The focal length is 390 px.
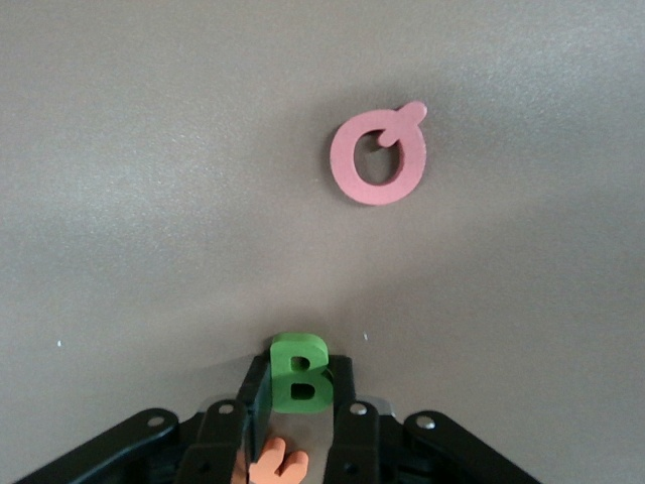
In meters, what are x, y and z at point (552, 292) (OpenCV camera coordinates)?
(0.088, 0.018, 0.150)

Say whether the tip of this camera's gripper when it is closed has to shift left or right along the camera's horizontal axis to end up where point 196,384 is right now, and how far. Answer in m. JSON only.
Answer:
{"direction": "left", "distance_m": 0.044}

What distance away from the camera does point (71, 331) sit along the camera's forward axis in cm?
15.9

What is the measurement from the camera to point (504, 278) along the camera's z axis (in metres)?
0.149

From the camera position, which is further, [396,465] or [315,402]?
[315,402]

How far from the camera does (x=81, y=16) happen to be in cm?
13.4

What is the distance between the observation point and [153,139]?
142 millimetres

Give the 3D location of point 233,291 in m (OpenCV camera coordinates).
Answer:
(-0.036, 0.018, 0.154)

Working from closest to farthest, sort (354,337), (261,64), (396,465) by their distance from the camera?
(396,465) < (261,64) < (354,337)

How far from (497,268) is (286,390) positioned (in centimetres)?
9.4

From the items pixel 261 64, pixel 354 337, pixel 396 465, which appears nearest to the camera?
pixel 396 465

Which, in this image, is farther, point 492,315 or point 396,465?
point 492,315

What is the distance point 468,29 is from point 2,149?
173 mm

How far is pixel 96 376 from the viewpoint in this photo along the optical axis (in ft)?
0.536

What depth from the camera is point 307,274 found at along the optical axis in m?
0.151

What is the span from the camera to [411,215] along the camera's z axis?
0.145m

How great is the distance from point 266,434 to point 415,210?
11.3cm

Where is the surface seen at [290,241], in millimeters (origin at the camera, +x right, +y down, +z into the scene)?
(-13, -2, 149)

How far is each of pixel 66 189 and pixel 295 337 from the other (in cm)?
10.4

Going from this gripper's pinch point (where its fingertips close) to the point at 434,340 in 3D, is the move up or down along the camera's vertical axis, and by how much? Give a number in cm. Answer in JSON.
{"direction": "up", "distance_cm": 2.5}

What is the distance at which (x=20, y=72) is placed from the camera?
0.138 meters

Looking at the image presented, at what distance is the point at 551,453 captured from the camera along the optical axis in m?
0.166

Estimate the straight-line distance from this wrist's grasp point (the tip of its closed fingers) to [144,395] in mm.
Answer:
67

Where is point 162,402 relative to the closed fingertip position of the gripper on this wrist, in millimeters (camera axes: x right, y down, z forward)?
(-59, 4, 1)

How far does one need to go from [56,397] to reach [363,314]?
136 millimetres

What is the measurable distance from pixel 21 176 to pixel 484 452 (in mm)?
180

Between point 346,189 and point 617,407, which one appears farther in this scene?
point 617,407
